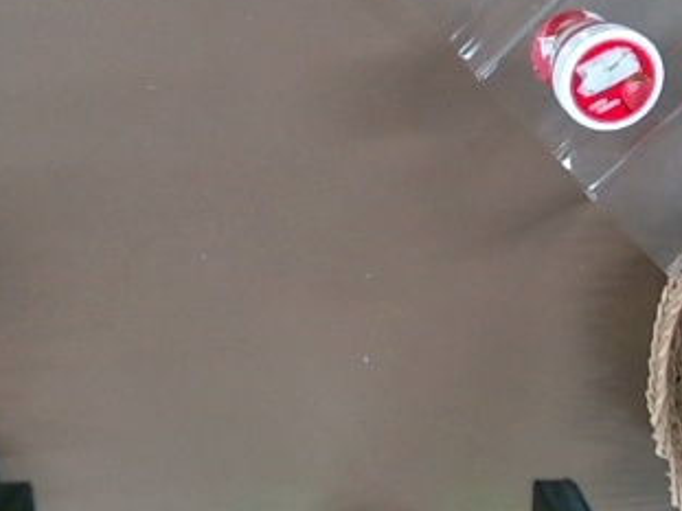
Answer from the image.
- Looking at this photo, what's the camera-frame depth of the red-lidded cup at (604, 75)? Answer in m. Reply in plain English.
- Around 0.423m.
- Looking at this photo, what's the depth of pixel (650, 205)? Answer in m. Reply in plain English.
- Around 0.617m.
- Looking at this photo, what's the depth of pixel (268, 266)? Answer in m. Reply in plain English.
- Around 0.662m.
